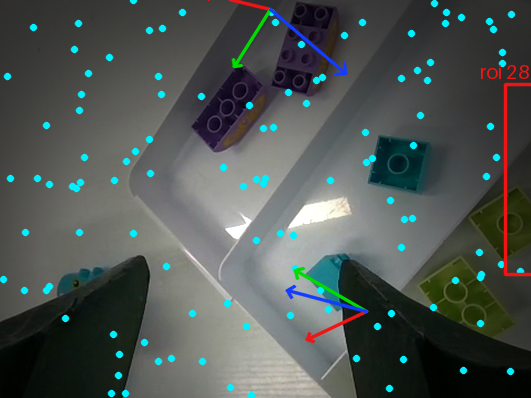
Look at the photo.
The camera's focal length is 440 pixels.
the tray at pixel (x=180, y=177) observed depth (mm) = 372
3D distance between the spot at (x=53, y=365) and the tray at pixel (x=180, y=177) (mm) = 296
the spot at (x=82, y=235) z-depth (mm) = 419
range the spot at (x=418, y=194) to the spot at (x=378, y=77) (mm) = 83
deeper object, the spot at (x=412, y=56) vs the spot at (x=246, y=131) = spot at (x=246, y=131)
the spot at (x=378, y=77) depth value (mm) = 294
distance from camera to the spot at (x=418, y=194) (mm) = 284
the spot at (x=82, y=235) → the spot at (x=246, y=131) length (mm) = 201
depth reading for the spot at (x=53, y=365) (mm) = 82
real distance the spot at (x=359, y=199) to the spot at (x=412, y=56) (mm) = 100
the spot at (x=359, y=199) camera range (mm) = 300
